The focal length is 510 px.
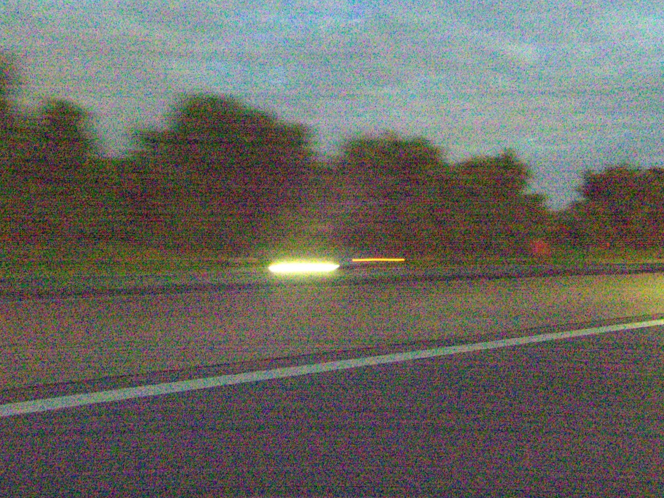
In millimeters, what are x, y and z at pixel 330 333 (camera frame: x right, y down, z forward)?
(-18, 1035, 6514)

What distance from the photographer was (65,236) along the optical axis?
1078 inches

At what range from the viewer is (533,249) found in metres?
45.4

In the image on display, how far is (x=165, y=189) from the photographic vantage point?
28.5 m

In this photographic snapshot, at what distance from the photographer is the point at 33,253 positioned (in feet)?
83.1

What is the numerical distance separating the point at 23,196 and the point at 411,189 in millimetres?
25289

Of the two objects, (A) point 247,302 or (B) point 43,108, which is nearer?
(A) point 247,302

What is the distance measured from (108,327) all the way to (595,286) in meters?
8.55

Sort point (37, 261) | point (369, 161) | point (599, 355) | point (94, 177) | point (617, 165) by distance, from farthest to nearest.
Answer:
point (617, 165) > point (369, 161) > point (94, 177) > point (37, 261) > point (599, 355)

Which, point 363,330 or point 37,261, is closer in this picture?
point 363,330

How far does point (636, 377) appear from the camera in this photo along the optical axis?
5.67 meters

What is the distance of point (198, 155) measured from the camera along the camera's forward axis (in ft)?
96.5

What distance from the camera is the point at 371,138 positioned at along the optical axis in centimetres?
3764

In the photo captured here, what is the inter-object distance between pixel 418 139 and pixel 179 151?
17.3 m

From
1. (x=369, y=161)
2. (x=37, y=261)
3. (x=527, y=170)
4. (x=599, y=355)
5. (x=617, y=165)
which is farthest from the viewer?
(x=617, y=165)

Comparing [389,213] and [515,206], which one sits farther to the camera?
[515,206]

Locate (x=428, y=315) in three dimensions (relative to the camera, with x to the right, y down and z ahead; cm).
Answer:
(140, 93, 748)

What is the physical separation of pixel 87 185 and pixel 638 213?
52.3 metres

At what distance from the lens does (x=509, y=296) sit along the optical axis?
8.45 metres

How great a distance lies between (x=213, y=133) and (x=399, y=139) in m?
13.9

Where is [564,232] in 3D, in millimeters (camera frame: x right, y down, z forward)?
(21677, -1492, 47860)

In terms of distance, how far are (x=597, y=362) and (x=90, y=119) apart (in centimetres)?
2996

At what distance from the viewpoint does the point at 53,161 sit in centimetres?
2850
